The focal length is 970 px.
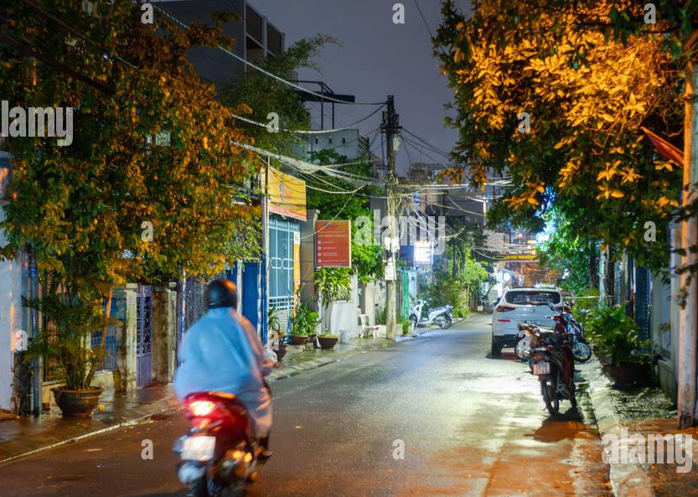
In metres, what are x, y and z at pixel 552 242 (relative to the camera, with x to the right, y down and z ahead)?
(7.51, -0.22, 35.32)

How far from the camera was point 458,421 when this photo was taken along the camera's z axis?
45.3 ft

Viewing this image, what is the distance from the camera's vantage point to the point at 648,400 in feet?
51.4

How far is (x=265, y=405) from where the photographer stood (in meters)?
8.68

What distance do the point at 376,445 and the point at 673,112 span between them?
7.69m

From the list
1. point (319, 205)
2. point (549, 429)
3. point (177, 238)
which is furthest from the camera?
point (319, 205)

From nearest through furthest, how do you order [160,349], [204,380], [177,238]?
[204,380] → [177,238] → [160,349]

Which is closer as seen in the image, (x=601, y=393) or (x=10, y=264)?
(x=10, y=264)

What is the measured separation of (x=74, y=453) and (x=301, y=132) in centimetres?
1976

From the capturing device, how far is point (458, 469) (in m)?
10.1

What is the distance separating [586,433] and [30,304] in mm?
8219

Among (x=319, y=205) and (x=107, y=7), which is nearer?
(x=107, y=7)

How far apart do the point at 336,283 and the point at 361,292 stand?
8.01 m

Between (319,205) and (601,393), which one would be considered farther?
(319,205)

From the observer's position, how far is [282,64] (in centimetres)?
2994

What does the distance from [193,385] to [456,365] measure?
16.1m

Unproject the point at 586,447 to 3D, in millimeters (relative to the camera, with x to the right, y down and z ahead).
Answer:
(2960, 2482, 11837)

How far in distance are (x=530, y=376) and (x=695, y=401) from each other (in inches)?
368

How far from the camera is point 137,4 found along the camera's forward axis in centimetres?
1545

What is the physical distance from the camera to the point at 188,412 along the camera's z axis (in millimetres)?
8232

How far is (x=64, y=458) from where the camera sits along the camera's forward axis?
11.4m

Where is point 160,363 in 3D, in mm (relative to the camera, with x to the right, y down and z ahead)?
(-3947, 2412, 20451)

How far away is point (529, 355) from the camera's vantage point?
1475cm
